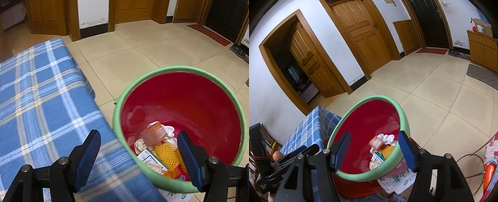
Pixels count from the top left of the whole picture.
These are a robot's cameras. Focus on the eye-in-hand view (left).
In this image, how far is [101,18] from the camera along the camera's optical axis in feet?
4.618

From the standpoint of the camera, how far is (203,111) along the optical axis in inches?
12.09

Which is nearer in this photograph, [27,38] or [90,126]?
[90,126]

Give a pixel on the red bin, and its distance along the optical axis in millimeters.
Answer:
(179, 104), 346 millimeters

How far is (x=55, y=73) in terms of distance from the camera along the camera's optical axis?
235mm

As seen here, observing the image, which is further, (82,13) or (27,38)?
(27,38)

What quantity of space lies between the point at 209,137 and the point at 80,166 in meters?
0.332

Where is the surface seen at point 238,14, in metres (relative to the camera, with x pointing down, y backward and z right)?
(-1.480, -1.466, 1.883)

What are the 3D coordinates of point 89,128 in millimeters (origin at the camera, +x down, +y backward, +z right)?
(34, -172, -44)

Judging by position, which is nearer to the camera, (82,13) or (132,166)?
(132,166)

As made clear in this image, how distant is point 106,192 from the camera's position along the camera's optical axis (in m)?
0.125

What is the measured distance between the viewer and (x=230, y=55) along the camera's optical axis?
1.470m

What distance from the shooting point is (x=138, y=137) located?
0.402m

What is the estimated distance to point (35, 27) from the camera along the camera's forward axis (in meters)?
1.580

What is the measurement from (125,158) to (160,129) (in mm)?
265

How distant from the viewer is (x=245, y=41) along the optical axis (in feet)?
5.045

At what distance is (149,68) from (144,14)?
128.9 cm

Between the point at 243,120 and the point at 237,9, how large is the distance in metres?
2.618
